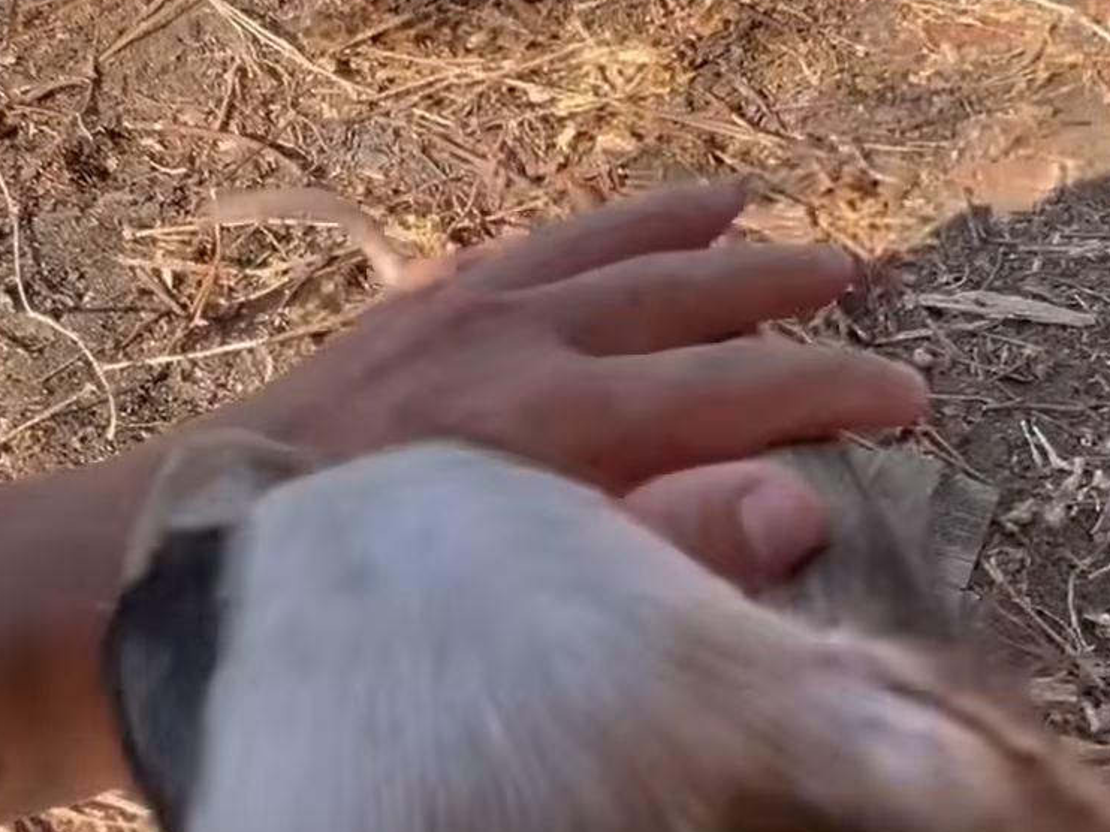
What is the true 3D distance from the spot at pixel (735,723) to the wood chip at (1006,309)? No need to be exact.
Estimated: 39 cm.
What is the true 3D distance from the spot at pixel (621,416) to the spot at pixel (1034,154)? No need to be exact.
Estimated: 31 cm.
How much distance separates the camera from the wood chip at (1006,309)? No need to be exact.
It's roughly 82 cm from the lens.
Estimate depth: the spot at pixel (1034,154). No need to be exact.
86 cm from the camera.
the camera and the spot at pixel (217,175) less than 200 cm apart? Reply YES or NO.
YES
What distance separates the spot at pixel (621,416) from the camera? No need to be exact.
58 cm or so.
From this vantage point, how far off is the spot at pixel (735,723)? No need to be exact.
It's 46 cm away.
